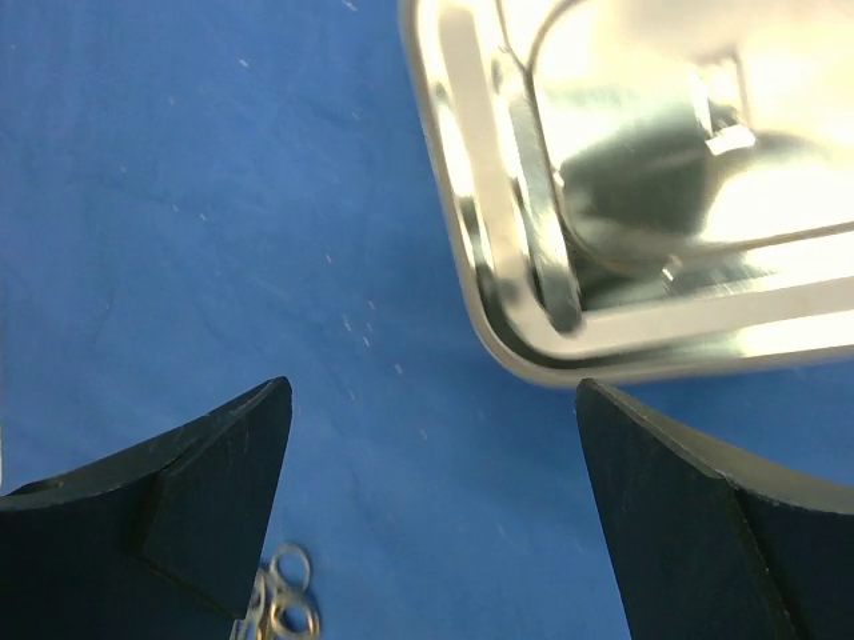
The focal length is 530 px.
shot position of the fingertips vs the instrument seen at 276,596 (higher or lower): Higher.
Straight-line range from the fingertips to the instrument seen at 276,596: 20 centimeters.
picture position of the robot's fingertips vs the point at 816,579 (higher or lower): Higher.
